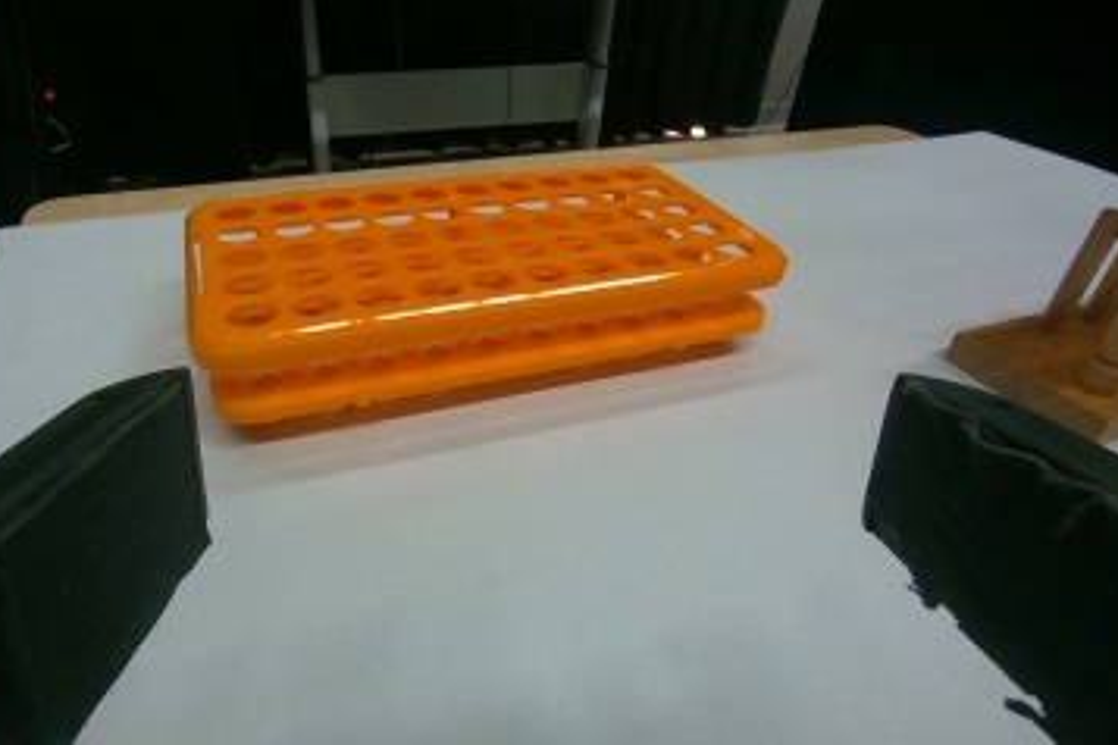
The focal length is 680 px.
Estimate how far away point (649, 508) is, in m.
0.236
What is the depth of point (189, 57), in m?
1.547
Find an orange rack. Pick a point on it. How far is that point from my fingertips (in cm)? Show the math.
Where the fingertips would meet: pixel (528, 415), depth ≈ 11.4 cm
Orange rack: pixel (389, 292), depth ≈ 26.0 cm
Forward = object depth - fingertip depth = 26.0 - 11.4 = 14.6 cm
Right of the fingertips ≈ -4.0 cm
Down from the fingertips ≈ -3.7 cm
Distance = √(forward² + right² + down²) = √(14.6² + (-4.0)² + (-3.7)²) = 15.6 cm
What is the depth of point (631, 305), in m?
0.273
